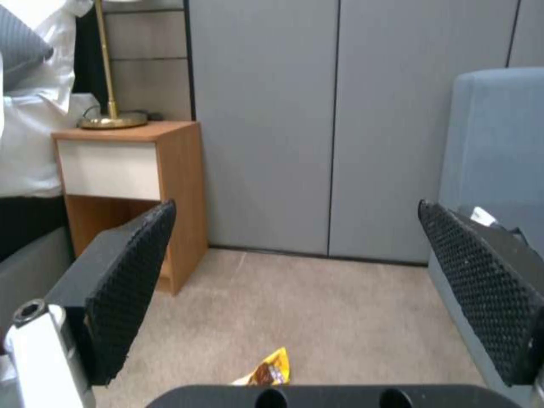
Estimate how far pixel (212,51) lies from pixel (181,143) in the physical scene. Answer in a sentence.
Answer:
Measured in 3D, the distance from pixel (181,143) to pixel (212,51) is 29.2 cm.
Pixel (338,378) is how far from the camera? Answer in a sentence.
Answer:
The camera is separated from pixel (338,378) by 72.0 cm.
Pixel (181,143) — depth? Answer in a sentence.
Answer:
From where the picture was taken, pixel (181,143) is about 99.2 cm away.
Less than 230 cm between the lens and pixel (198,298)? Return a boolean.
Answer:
True
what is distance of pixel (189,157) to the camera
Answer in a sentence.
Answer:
The camera sees pixel (189,157) at a depth of 106.0 cm.
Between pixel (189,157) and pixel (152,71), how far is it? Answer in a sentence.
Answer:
Taking depth into account, pixel (152,71) and pixel (189,157) are 31.4 cm apart.
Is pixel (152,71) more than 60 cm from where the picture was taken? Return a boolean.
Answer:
True
